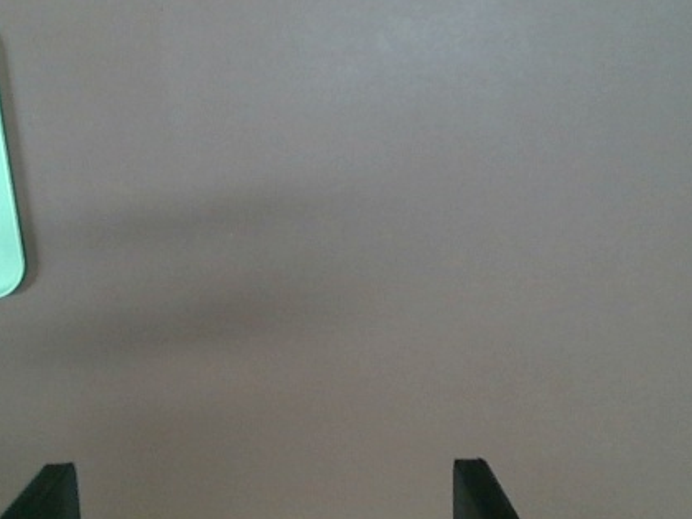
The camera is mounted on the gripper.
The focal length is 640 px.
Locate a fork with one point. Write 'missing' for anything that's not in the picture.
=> missing
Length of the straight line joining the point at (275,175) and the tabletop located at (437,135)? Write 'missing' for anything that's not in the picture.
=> Looks like 15.3 cm.
